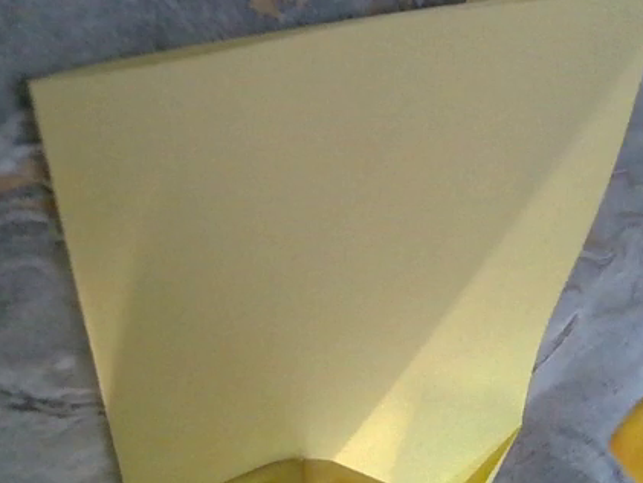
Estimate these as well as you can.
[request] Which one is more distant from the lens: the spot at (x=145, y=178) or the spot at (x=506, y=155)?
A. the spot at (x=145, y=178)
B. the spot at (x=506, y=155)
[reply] B. the spot at (x=506, y=155)
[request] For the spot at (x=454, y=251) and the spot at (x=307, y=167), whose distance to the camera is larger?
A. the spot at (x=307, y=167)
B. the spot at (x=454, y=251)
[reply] B. the spot at (x=454, y=251)
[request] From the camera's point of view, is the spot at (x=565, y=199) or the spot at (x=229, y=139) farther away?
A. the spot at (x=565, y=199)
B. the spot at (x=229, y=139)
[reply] A. the spot at (x=565, y=199)
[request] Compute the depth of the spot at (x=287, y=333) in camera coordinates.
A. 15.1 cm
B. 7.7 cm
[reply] B. 7.7 cm
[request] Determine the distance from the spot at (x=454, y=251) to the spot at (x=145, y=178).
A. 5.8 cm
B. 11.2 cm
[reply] A. 5.8 cm
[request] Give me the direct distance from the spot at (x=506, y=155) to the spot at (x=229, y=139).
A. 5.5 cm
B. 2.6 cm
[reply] A. 5.5 cm
